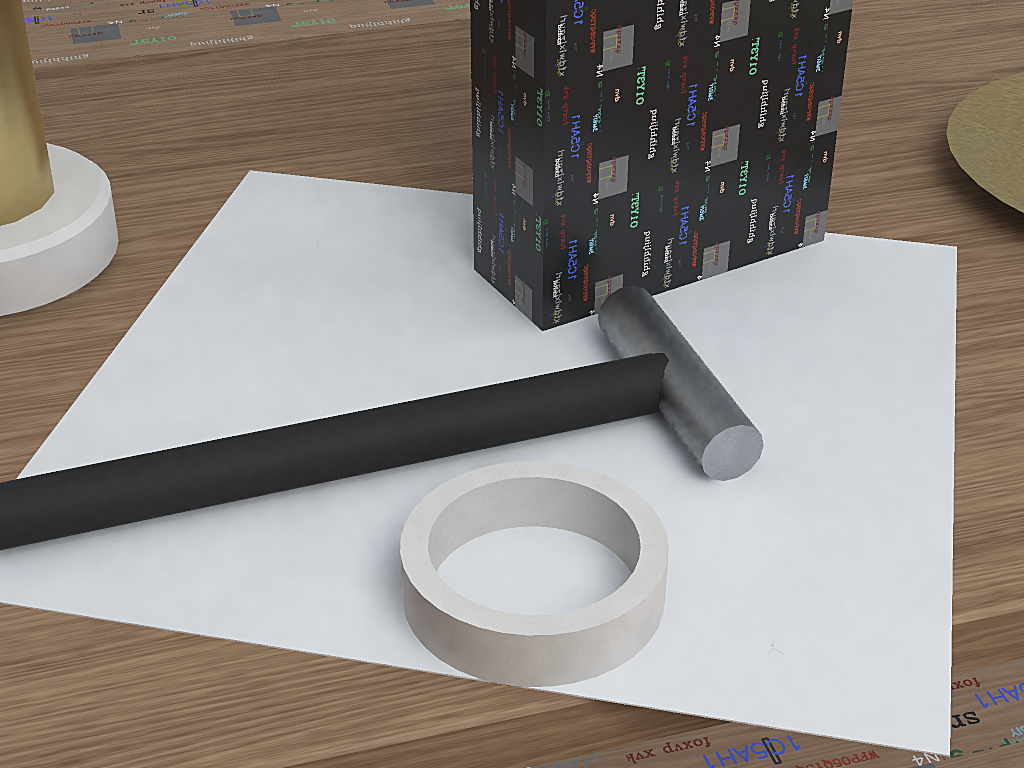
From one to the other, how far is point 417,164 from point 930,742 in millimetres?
454

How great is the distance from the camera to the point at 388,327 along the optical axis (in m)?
0.760

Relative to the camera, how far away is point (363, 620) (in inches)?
23.69

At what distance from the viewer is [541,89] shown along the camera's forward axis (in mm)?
692

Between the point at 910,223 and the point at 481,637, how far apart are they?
38.3cm

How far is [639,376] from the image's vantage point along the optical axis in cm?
68.7

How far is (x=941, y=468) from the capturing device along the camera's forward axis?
67.5cm

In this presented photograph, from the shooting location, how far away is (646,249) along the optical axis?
76.4cm

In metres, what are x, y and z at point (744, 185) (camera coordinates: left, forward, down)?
(-0.108, 0.776, -0.092)

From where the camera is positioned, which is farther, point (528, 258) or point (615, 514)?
point (528, 258)

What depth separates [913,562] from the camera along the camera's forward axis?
2.059ft

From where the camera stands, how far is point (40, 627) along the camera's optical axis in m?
0.600

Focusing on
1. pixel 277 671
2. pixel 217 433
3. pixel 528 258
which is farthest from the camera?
pixel 528 258

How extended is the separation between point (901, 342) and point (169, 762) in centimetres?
37.8

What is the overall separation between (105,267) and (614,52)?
0.882 ft

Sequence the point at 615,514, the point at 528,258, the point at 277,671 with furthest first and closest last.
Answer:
the point at 528,258
the point at 615,514
the point at 277,671

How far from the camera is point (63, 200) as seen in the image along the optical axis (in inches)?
31.00

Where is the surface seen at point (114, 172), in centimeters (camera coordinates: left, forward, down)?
(21.0, 88.5, -11.2)

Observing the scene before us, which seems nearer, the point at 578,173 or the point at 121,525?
the point at 121,525

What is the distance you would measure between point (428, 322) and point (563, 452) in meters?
0.114

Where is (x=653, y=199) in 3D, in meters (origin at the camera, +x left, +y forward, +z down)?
(-0.063, 0.751, -0.083)

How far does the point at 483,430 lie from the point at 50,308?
0.768 feet

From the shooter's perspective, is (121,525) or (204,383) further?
(204,383)
